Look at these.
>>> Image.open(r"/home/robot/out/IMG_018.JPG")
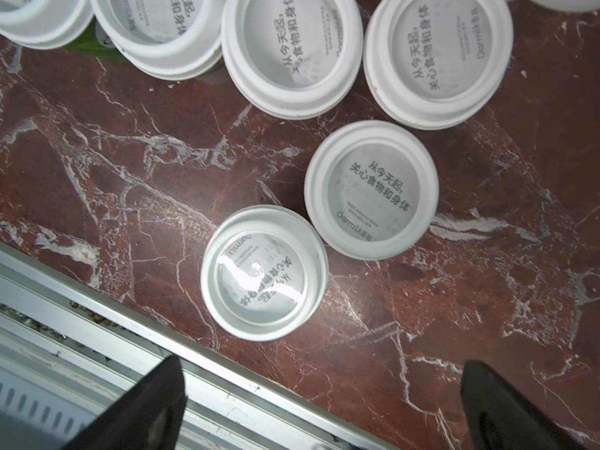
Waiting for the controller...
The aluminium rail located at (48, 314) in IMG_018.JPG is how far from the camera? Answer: 0.269 m
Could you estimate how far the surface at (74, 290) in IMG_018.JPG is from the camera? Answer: 0.264 m
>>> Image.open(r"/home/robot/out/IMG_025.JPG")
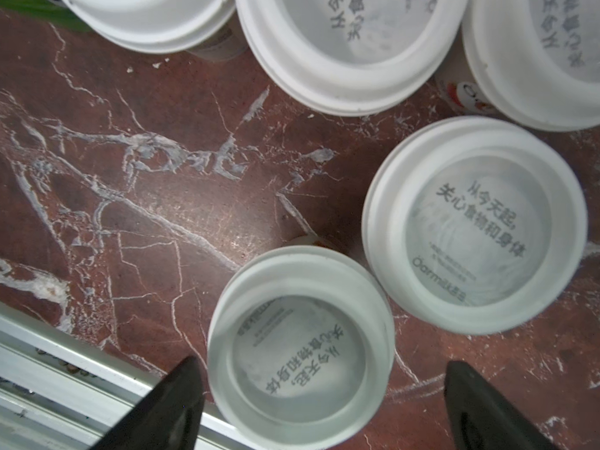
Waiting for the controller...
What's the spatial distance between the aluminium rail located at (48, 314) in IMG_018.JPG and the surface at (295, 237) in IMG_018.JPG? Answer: 0.246 m
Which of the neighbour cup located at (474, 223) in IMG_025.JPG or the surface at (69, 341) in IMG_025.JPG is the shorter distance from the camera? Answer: The neighbour cup located at (474, 223) in IMG_025.JPG
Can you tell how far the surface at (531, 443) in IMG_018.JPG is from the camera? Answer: 0.066 m
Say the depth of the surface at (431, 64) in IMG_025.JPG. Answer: 0.087 m
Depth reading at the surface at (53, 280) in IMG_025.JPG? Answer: 0.199 m
